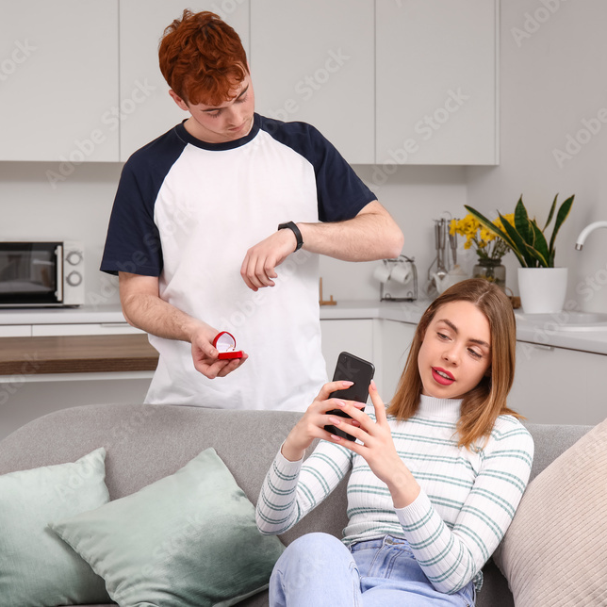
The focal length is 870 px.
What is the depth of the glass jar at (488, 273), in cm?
393.2
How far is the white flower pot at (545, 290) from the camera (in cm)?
339.1
